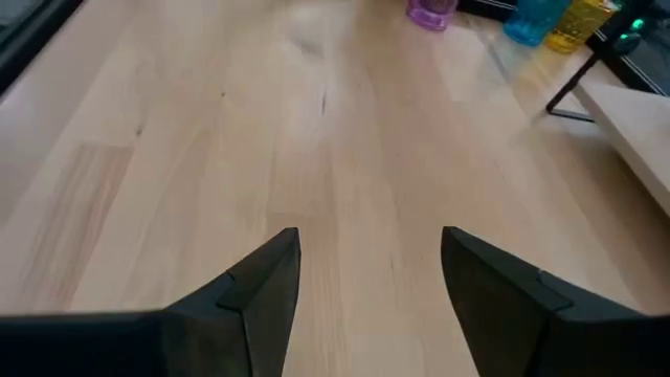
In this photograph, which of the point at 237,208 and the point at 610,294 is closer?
the point at 237,208

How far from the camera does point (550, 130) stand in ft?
1.251

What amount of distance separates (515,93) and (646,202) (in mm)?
175

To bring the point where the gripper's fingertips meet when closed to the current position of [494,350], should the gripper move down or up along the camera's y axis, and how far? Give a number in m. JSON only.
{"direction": "down", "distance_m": 0.018}

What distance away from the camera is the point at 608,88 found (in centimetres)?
37.8

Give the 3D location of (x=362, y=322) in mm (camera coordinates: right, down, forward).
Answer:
(17, 78, 198)

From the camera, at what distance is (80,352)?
3.7 cm

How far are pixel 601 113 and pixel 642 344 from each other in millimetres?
385

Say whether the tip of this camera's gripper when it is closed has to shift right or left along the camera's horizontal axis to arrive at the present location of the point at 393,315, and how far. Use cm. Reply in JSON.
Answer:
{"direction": "right", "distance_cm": 2.5}

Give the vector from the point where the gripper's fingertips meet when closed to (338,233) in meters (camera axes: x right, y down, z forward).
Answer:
(-0.008, 0.012, 0.122)

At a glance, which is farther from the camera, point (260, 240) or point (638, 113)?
point (638, 113)

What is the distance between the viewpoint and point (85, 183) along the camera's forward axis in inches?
8.22

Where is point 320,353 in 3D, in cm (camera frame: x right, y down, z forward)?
(-0.7, 8.9, 18.2)

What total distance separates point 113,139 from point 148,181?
0.045 m

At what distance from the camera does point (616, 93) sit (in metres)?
0.373

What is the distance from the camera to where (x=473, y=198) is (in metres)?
0.284

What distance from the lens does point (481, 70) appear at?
428mm

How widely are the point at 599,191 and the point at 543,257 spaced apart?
0.433 feet

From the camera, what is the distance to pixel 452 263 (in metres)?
0.096

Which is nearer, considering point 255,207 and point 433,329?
point 433,329

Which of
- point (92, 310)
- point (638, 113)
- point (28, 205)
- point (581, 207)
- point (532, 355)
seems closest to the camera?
point (532, 355)

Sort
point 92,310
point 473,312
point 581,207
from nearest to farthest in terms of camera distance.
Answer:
point 473,312 < point 92,310 < point 581,207

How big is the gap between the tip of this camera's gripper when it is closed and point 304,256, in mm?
112

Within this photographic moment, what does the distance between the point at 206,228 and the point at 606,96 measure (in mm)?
419

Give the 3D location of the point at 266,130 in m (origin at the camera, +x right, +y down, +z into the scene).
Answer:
(-0.054, -0.046, 0.274)

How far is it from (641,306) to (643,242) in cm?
7.5

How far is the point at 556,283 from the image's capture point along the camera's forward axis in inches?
2.75
